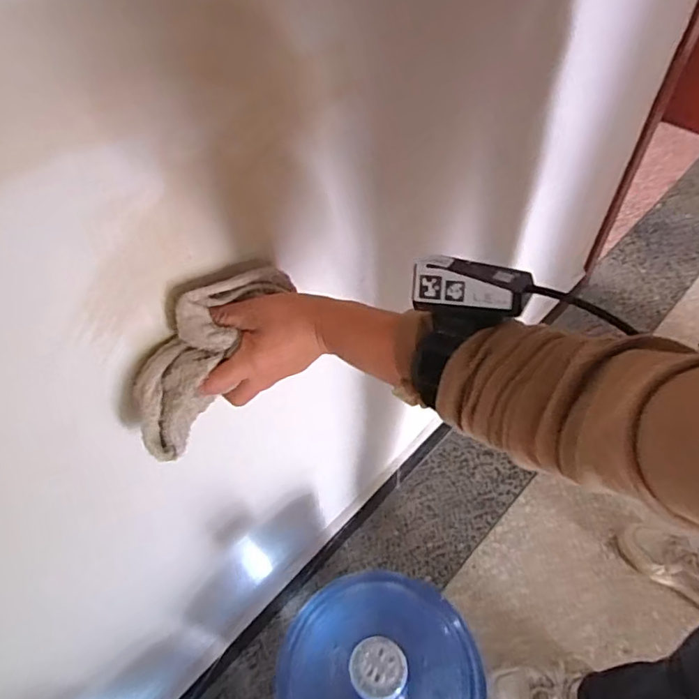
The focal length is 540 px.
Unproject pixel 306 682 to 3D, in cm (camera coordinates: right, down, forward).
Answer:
(-5.0, 38.9, 63.2)

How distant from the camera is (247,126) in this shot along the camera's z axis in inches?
13.94

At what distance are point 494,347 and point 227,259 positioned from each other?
0.21 metres

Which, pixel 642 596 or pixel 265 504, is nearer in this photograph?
pixel 265 504

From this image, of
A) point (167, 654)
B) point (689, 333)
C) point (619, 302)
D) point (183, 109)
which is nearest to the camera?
point (183, 109)

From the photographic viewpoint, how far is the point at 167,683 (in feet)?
2.69

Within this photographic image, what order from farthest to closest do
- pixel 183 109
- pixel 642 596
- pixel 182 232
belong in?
pixel 642 596 → pixel 182 232 → pixel 183 109

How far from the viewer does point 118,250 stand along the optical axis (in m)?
0.34

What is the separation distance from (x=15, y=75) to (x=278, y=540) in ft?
2.45

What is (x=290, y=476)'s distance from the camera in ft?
2.46

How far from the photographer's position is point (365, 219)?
548 millimetres

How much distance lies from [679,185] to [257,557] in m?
1.54

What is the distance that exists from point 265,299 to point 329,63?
0.564 feet

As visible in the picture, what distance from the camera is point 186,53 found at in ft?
0.96

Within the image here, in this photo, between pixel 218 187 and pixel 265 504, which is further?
pixel 265 504

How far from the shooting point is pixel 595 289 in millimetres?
1405

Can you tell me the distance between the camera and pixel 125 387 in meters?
0.41

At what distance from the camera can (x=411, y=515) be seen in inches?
43.00

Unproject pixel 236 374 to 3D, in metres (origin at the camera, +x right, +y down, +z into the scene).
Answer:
(-0.085, 0.019, 0.407)

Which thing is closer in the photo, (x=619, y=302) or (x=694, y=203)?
(x=619, y=302)

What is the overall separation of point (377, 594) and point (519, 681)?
0.40m

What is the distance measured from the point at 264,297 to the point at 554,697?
2.645ft

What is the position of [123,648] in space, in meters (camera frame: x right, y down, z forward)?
(-0.274, 0.361, 0.655)
